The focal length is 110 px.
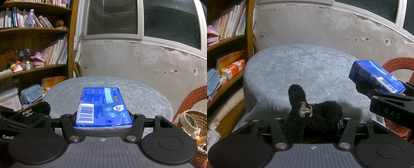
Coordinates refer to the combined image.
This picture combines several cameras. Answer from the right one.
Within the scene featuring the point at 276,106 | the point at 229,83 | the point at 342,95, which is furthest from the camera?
the point at 229,83

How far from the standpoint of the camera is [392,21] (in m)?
0.768

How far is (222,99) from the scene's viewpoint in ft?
2.271

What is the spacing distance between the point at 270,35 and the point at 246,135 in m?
1.204

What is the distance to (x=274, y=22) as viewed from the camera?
96.5cm

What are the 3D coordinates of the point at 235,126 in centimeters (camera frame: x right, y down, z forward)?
(-62.1, 34.1, 67.2)

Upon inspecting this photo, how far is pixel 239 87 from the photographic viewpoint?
2.743ft

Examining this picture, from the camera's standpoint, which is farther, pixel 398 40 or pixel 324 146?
pixel 398 40

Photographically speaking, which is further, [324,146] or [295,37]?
[295,37]

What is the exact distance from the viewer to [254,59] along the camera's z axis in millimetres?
393

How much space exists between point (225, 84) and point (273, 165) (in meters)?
0.802

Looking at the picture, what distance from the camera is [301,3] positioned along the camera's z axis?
0.830 m

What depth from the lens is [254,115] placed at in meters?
0.227

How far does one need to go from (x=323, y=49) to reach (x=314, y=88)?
415 millimetres

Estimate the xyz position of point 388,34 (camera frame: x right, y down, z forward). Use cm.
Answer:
(79.4, -51.8, 80.4)

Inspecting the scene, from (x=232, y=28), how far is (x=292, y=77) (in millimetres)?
635

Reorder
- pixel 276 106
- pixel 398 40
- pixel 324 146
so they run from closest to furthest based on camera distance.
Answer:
pixel 324 146 < pixel 276 106 < pixel 398 40

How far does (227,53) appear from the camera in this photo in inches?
25.76

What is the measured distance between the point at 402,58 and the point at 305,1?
3.178 ft

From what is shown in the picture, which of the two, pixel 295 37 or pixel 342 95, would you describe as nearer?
pixel 342 95

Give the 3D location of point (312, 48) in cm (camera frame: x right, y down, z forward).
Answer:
(1.2, -20.8, 61.7)

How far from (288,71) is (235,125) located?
2.391 ft

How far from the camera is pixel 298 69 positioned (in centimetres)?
36.8
